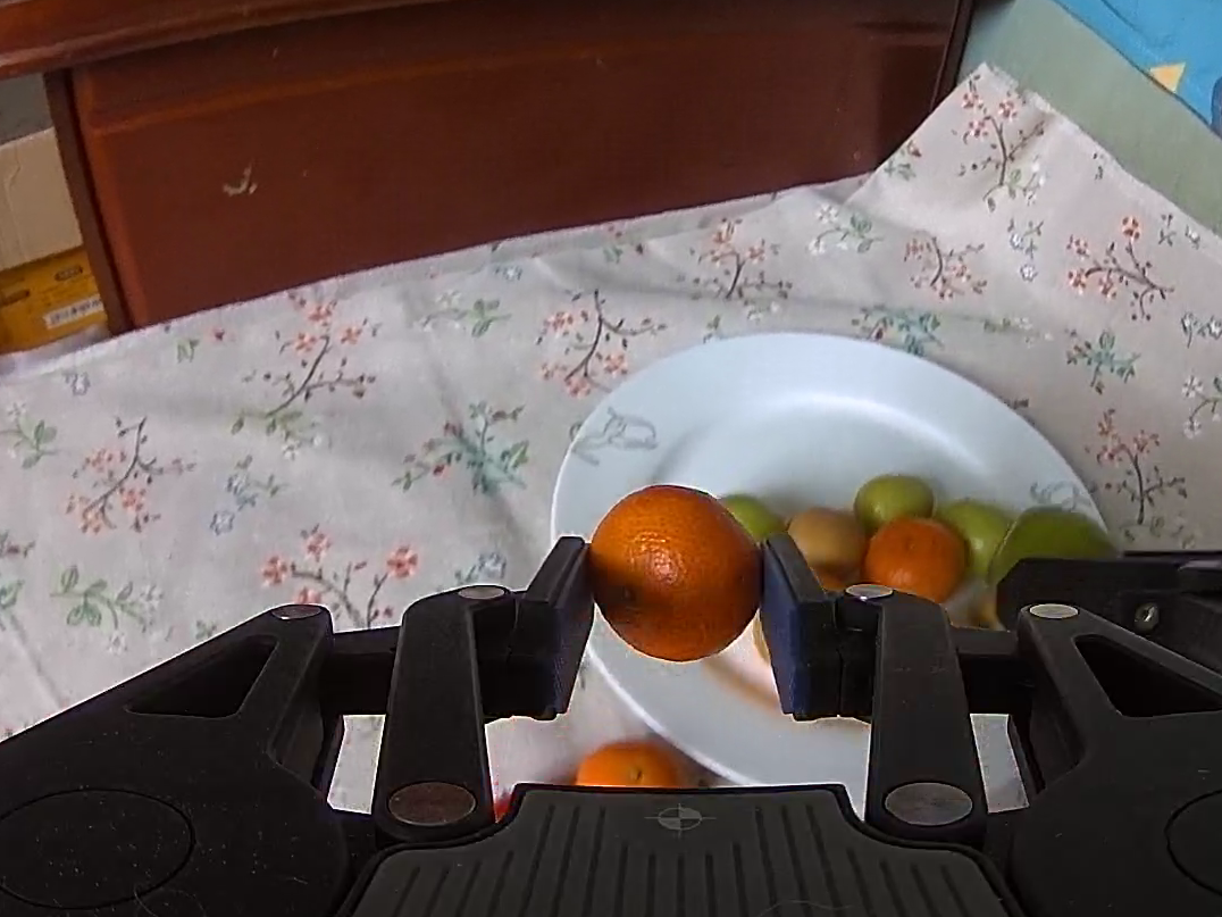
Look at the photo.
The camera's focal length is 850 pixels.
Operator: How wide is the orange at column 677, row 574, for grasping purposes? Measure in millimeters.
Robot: 31 mm
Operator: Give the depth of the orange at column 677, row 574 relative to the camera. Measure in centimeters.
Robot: 13.8 cm
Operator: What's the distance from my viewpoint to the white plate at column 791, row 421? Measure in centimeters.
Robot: 33.5 cm
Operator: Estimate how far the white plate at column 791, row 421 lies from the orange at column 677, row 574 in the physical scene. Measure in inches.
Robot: 7.9 in
